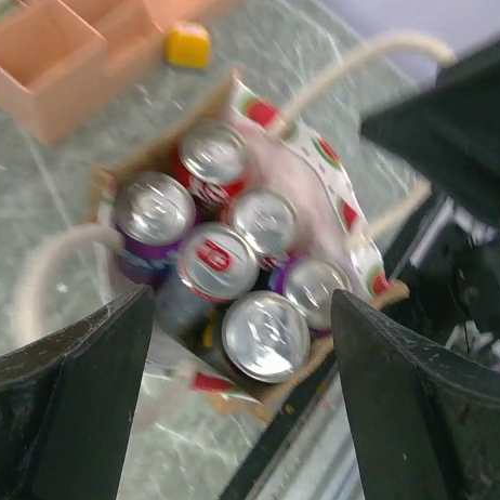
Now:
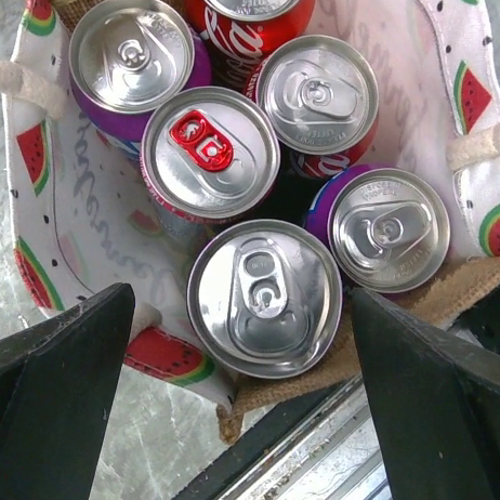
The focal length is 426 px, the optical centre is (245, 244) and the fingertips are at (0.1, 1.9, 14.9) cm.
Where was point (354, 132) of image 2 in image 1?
[289, 239]
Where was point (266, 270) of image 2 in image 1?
[264, 320]
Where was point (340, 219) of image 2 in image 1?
[289, 290]
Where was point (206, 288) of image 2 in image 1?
[232, 336]
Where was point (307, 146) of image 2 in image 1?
[265, 252]
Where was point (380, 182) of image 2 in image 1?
[308, 266]
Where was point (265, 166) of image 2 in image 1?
[248, 264]
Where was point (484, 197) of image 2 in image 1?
[365, 265]
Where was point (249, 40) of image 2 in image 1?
[219, 193]
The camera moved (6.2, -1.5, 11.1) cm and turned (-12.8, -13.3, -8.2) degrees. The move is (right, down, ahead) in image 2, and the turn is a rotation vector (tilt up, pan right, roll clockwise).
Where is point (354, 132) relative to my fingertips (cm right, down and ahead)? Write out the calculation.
Same point in image 1: (289, 239)
Lens distortion: small
Without the rotation = (289, 239) rotated by (12.8, 13.3, 8.2) degrees = (404, 153)
Disparity in x = 404 − 354 = 50 px
Pixels from centre = 404 − 245 = 159 px
Depth = (focal length × move right − pixels from centre × move ahead) ÷ disparity = (426 × 6.2 − 159 × 11.1) ÷ 50 = (2641.2 − 1764.9) ÷ 50 = 876.3 ÷ 50 = 17.5 cm
Right of the camera = (x − centre x) × depth ÷ focal length = (354 − 245) × 17.5 ÷ 426 = 4.5 cm
Down from the camera = (y − centre y) × depth ÷ focal length = (132 − 244) × 17.5 ÷ 426 = -4.6 cm
Offset = (right, down, depth) − fingertips = (4.5, -4.6, 17.5) − (0.1, 1.9, 14.9) = (4.4, -6.5, 2.6) cm
Would the fingertips close on that exact spot? no
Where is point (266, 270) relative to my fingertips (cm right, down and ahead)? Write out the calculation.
Same point in image 1: (264, 320)
Lens distortion: small
Without the rotation = (264, 320) rotated by (12.8, 13.3, 8.2) degrees = (360, 234)
Disparity in x = 360 − 266 = 94 px
Pixels from centre = 360 − 245 = 115 px
Depth = (focal length × move right − pixels from centre × move ahead) ÷ disparity = (426 × 6.2 − 115 × 11.1) ÷ 94 = (2641.2 − 1276.5) ÷ 94 = 1364.7 ÷ 94 = 14.5 cm
Right of the camera = (x − centre x) × depth ÷ focal length = (266 − 245) × 14.5 ÷ 426 = 0.7 cm
Down from the camera = (y − centre y) × depth ÷ focal length = (270 − 244) × 14.5 ÷ 426 = 0.9 cm
Offset = (right, down, depth) − fingertips = (0.7, 0.9, 14.5) − (0.1, 1.9, 14.9) = (0.6, -1.0, -0.4) cm
Would the fingertips close on that exact spot? yes
